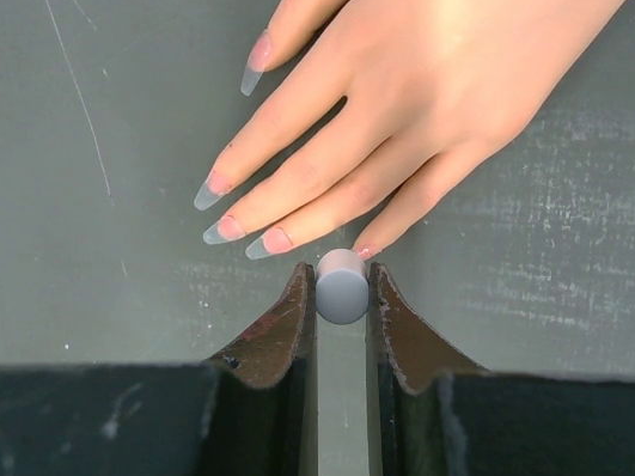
**Is the grey round polish cap small enough across to fit a 30 millimeters opening? Return a boolean.**
true

**What's the z-distance of the grey round polish cap from the camera (mm)?**
approximately 125 millimeters

